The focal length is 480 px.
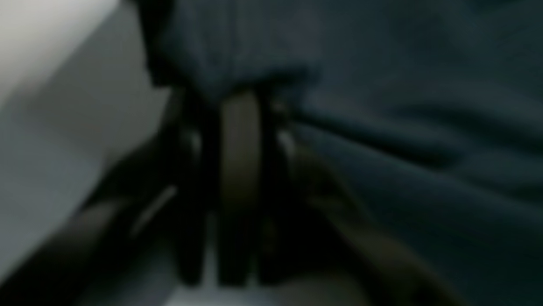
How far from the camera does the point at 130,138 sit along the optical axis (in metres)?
0.192

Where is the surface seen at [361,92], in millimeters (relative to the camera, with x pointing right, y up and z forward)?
(38, 27, 214)

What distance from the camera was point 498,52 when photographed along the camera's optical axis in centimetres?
24.7

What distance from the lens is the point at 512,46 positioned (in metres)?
0.251

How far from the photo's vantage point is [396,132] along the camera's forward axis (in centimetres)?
21.7

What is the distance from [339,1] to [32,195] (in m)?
0.153

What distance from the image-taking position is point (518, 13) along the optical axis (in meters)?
0.251

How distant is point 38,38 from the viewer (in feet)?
0.585

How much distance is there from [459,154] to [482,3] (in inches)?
3.01

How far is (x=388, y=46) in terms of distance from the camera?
0.726 ft

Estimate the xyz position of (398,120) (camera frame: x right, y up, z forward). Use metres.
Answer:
(0.056, 0.014, 0.218)

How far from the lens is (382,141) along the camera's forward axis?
0.215m

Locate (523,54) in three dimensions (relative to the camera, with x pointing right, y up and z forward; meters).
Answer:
(0.126, 0.050, 0.254)

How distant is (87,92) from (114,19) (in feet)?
0.105

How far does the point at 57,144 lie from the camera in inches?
7.15

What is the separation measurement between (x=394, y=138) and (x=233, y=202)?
13.2 cm

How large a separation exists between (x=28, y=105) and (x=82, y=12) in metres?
0.043
